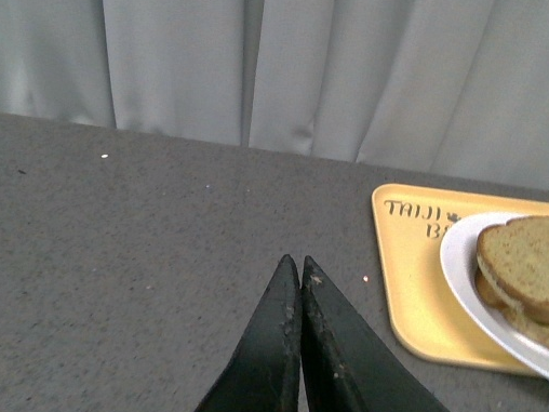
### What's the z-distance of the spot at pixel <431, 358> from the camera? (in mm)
344

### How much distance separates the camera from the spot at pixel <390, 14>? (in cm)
44.3

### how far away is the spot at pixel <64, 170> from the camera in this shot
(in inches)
19.6

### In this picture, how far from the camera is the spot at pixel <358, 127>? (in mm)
532

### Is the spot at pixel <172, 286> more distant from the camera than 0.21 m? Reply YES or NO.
YES

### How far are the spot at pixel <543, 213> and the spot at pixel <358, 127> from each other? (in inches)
9.4

